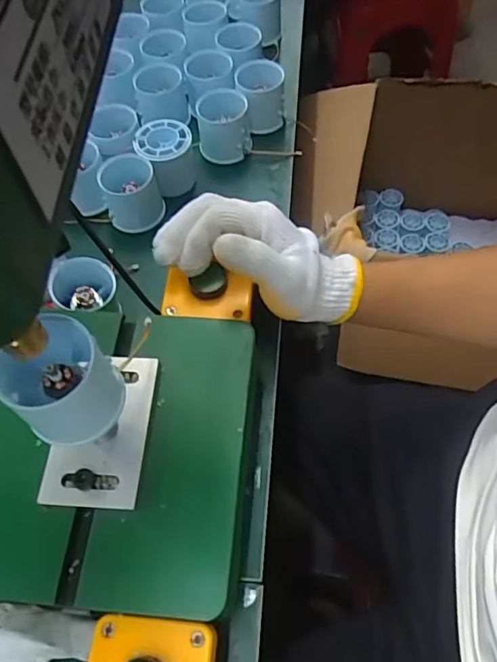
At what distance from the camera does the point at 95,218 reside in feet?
1.740

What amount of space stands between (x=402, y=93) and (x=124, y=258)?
0.859 metres

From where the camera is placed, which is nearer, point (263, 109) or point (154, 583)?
point (154, 583)

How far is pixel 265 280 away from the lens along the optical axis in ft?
1.207

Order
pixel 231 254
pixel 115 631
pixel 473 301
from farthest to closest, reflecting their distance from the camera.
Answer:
1. pixel 473 301
2. pixel 231 254
3. pixel 115 631

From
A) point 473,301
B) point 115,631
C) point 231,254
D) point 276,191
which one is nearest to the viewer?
point 115,631

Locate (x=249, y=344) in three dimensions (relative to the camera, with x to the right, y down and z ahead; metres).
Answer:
(0.001, 0.009, 0.370)

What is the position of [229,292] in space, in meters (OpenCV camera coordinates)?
(-0.014, -0.029, 0.400)

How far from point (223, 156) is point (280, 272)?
0.782ft

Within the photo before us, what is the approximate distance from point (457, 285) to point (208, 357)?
0.227m

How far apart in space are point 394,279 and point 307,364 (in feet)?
1.553

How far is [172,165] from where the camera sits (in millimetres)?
502

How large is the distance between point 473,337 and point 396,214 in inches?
35.80

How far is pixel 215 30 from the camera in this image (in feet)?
1.931

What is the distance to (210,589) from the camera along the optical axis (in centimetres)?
30.4

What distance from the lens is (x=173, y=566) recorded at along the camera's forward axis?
1.012ft

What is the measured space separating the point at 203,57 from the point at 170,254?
0.302m

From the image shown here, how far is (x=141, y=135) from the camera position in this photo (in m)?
0.507

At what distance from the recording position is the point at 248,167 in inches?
21.93

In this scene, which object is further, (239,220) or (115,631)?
(239,220)

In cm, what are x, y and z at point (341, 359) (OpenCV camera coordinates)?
(15.9, 4.8, 90.1)

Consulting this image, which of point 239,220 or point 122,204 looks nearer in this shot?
point 239,220

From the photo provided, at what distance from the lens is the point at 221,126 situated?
0.520m
